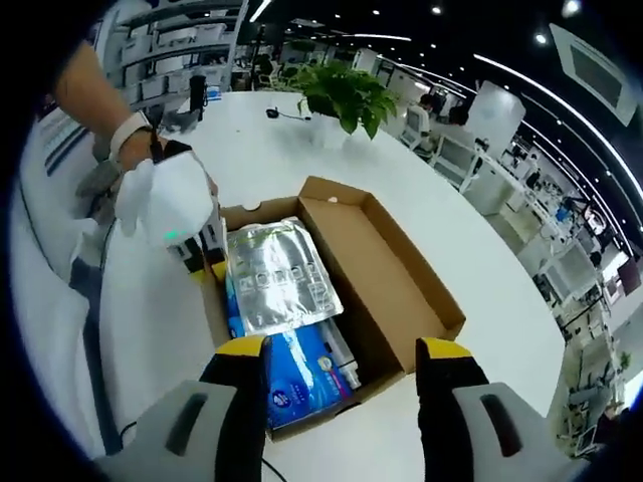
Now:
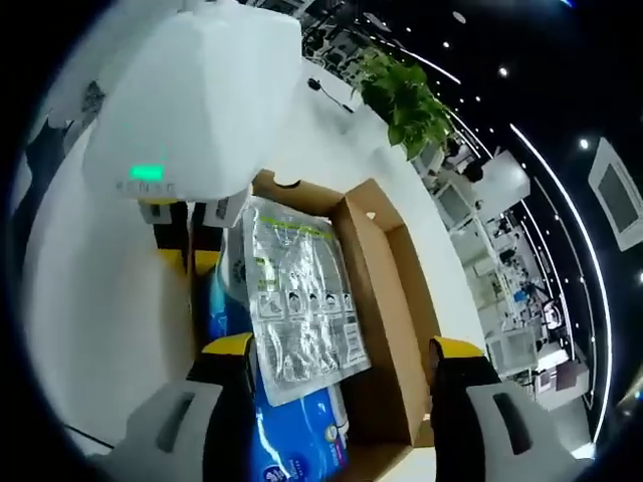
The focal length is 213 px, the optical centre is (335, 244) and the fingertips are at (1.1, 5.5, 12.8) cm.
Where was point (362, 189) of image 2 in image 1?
[308, 186]
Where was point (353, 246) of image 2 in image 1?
[315, 228]
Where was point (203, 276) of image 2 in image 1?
[222, 278]
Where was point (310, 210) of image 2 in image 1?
[279, 217]
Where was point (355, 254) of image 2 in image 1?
[315, 232]
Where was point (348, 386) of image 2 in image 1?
[348, 330]
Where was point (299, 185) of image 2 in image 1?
[262, 205]
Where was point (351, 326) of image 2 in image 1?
[316, 284]
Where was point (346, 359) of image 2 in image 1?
[313, 309]
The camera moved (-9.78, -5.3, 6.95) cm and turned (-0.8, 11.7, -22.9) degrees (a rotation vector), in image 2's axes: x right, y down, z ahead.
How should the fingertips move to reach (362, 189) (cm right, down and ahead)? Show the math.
Match in image 1: (308, 186)
Lens distortion: small
Corrected for the turn = (308, 186) rotated by (0.8, -11.7, 22.9) degrees = (290, 166)
Parallax in x = 290 - 362 = -72 px
Pixels from centre = 290 - 335 = -45 px
Depth = (focal length * move right - pixels from centre * move ahead) / parallax = (213 * (-9.78) - (-45) * 6.95) / (-72) = (-2083.14 - (-312.75)) / (-72) = -1770.39 / (-72) = 24.6 cm
Right of the camera: about 3.2 cm
Down from the camera: about -6.5 cm
From the fingertips = (right, down, depth) - fingertips = (3.2, -6.5, 24.6) - (1.1, 5.5, 12.8) = (2.1, -12.0, 11.8) cm
Between the fingers? no
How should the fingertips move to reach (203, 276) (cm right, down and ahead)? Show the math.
Match in image 1: (222, 278)
Lens distortion: too large to triangulate
Depth by eye: about 14.4 cm
Right of the camera: about -10.5 cm
Down from the camera: about 2.6 cm
From the fingertips = (right, down, depth) - fingertips = (-10.5, 2.6, 14.4) - (1.1, 5.5, 12.8) = (-11.6, -2.9, 1.6) cm
Between the fingers? no
